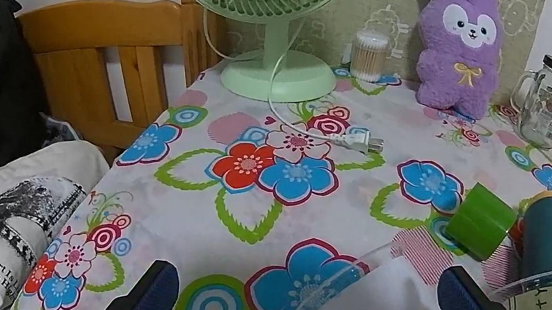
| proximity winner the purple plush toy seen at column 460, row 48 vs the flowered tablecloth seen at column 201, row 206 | The flowered tablecloth |
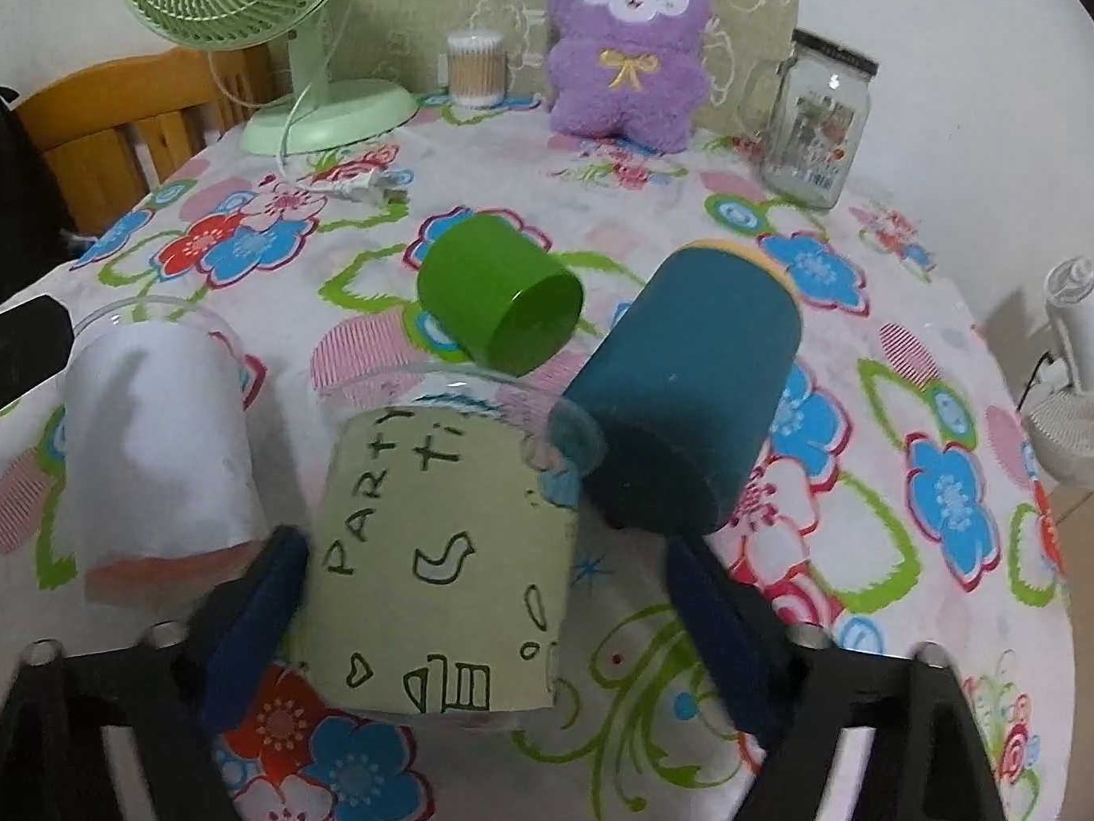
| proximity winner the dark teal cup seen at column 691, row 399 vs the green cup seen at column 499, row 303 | The dark teal cup |
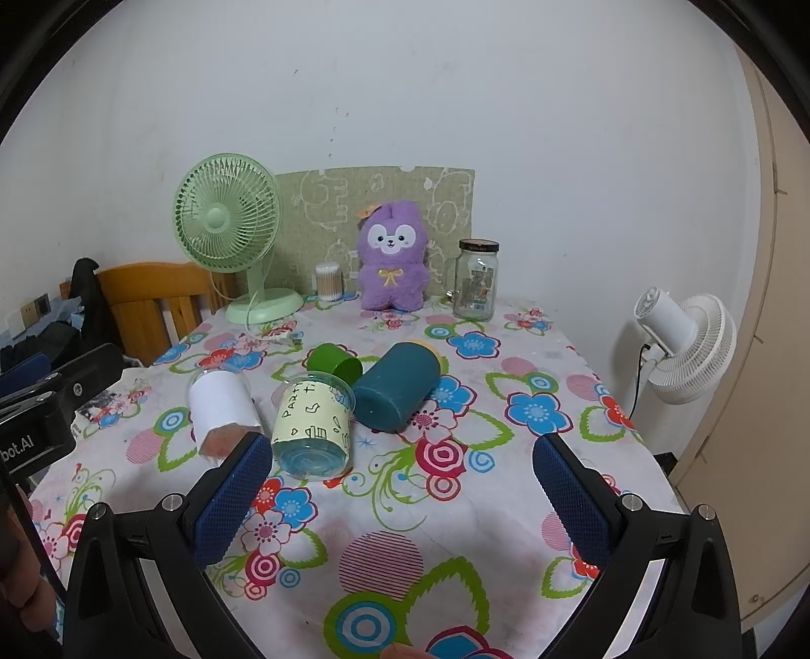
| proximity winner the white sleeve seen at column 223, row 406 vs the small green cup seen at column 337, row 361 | The white sleeve |
